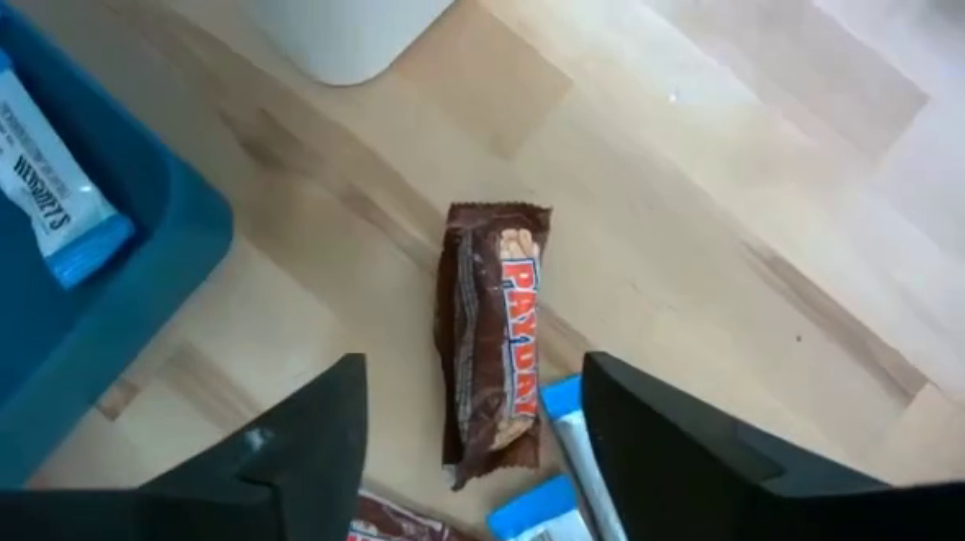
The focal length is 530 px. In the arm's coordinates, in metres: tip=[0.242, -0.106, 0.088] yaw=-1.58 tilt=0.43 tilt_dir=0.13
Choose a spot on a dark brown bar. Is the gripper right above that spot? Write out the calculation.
Dark brown bar: at (489, 334)
Going straight down, the gripper lands at: (484, 362)
Gap right in the picture ≈ 0.002 m
Gap up in the picture ≈ 0.010 m
Picture right, in the arm's axes = (cos(yaw), sin(yaw)) = (cos(-1.58), sin(-1.58)) = (-0.009, -1.000)
Picture up, in the arm's axes = (-sin(yaw), cos(yaw)) = (1.000, -0.009)
Move = gap right × picture right + gap up × picture up = 0.002 × (-0.009, -1.000) + 0.010 × (1.000, -0.009) = (0.010, -0.002) m
New position = tip + move = (0.242, -0.106) + (0.010, -0.002) = (0.252, -0.108) m
Distance to move = √(0.010² + (-0.002)²) = 0.010 m
Lined up (within 0.02 m)? 0.010 < 0.02, so yes
